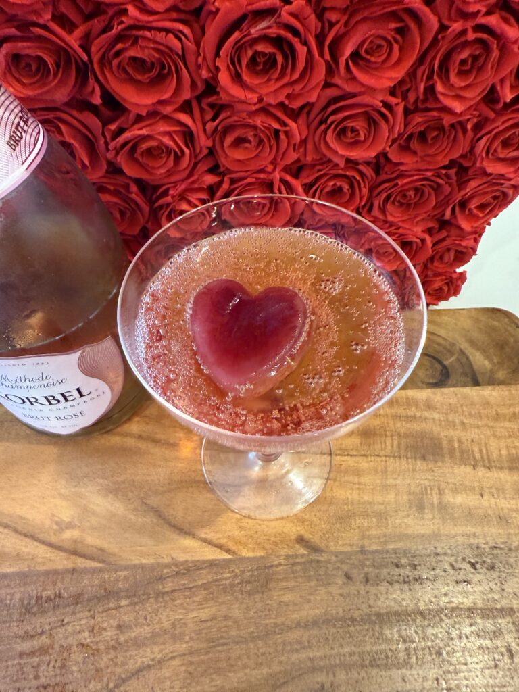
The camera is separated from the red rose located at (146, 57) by 30 cm.
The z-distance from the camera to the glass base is 37 cm.
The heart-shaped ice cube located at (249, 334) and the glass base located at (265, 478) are 8 cm apart.
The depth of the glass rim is 28 cm.
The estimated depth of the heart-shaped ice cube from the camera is 32 cm.
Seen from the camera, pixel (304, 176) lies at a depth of 37 cm.
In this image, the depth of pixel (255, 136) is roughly 34 cm.
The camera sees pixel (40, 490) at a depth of 35 cm.
